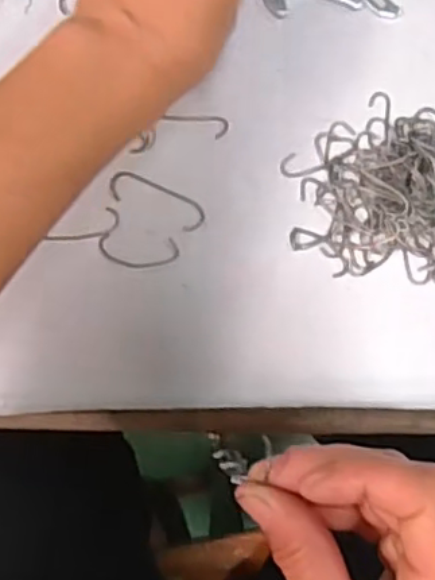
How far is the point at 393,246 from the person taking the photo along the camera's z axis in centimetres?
37.6

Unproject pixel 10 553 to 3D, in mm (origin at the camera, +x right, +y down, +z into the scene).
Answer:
(-110, 140, 399)

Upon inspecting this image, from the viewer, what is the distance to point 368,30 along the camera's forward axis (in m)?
0.394

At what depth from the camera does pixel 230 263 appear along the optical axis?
1.216ft

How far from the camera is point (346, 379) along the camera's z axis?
359 mm

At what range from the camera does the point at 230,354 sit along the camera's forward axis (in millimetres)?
362

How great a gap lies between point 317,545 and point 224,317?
5.71 inches

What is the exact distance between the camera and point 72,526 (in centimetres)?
40.7

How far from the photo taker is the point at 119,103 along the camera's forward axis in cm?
28.8

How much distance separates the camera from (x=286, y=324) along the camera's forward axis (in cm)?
36.7

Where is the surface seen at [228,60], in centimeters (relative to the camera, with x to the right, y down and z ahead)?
(0.6, -11.5, 38.8)

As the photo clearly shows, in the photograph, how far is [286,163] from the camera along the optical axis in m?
0.381

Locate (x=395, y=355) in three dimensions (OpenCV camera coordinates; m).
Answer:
(0.086, 0.032, 0.362)
